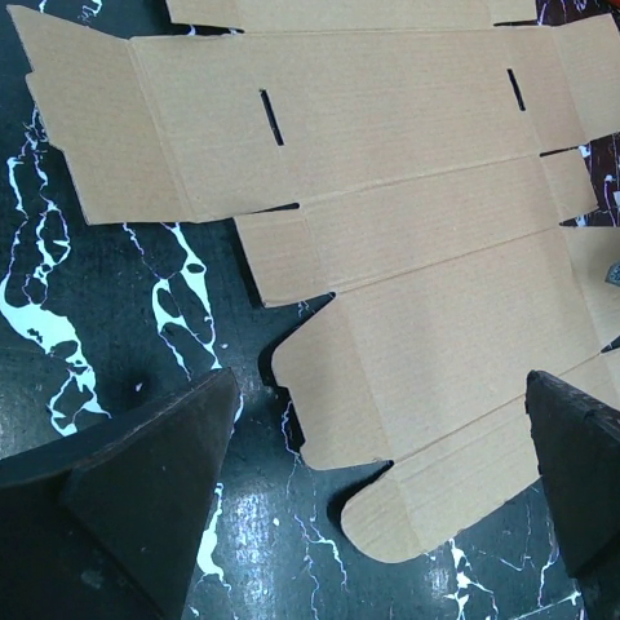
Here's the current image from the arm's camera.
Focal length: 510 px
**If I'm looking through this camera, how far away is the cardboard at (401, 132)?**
Maybe 28.9 cm.

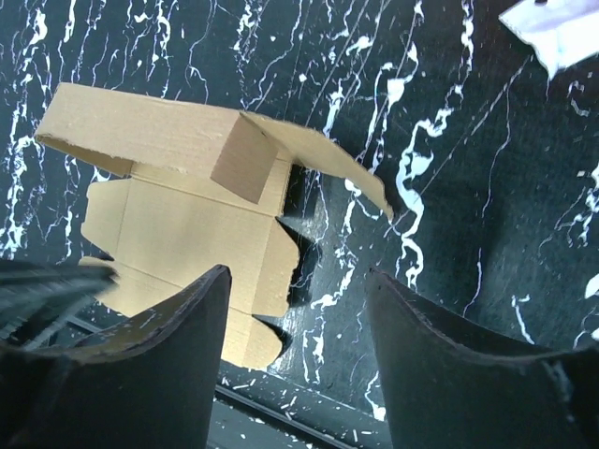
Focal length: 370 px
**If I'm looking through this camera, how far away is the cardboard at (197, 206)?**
Maybe 34.8 cm.

